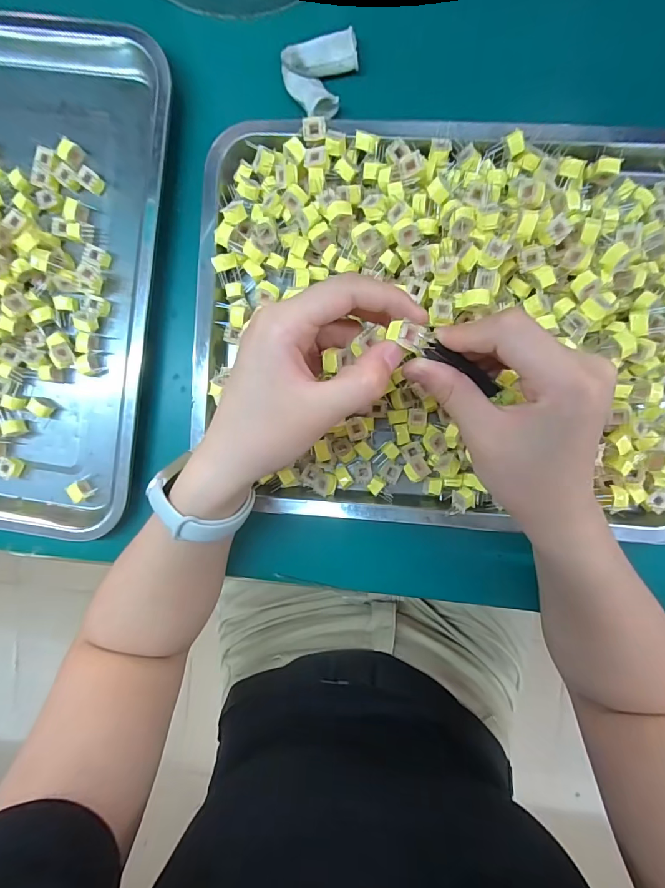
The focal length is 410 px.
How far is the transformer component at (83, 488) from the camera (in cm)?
34.6
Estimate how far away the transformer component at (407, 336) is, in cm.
21.1
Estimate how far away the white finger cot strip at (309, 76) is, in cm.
31.1
